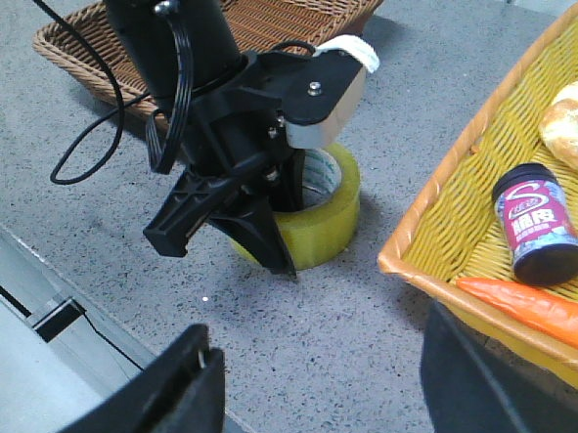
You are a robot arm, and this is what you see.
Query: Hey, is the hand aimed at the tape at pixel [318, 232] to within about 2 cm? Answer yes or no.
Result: no
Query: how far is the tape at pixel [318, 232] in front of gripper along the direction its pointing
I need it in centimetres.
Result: 22 cm.
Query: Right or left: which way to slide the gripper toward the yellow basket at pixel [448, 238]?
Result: Should be right.
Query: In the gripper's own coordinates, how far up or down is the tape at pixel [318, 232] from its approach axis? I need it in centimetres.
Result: It's 6 cm down.
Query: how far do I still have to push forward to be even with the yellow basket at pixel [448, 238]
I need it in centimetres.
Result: It's 22 cm.
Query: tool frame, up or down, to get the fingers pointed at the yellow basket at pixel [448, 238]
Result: Move down.
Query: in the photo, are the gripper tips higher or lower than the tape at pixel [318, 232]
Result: The gripper tips are lower in the photo.
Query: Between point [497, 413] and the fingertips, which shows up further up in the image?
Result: In the image, the fingertips appear further up.
